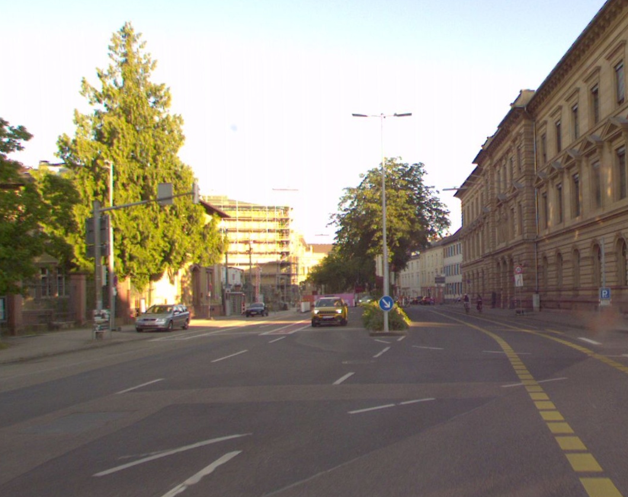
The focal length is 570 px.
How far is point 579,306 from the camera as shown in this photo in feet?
109

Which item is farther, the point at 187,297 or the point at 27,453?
the point at 187,297

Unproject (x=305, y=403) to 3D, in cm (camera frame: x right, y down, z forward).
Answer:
(-5, 223, 853)

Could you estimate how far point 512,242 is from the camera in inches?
1957

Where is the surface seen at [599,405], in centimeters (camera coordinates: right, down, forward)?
(386, 209, 700)

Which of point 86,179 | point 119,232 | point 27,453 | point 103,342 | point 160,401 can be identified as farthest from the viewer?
point 86,179

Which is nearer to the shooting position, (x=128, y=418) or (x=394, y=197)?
(x=128, y=418)

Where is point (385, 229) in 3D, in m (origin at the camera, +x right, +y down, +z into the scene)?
(4.33, -1.07, 33.28)

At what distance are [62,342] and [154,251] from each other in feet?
56.5

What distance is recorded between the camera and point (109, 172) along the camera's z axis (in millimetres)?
39843

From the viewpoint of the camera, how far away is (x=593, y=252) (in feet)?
104

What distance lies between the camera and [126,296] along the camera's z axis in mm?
41942

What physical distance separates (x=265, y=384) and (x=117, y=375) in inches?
183

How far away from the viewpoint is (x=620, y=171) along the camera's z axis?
28.4 metres

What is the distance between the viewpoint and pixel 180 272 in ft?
171

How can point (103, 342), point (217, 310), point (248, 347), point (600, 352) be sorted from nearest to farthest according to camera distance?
point (600, 352), point (248, 347), point (103, 342), point (217, 310)

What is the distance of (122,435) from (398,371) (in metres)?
5.75

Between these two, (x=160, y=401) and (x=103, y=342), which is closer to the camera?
(x=160, y=401)

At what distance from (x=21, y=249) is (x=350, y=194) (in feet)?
58.8

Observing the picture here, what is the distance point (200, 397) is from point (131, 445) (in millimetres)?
3045

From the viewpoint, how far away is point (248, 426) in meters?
7.26

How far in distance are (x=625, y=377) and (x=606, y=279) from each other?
22.8 metres

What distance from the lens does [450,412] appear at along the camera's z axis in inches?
283
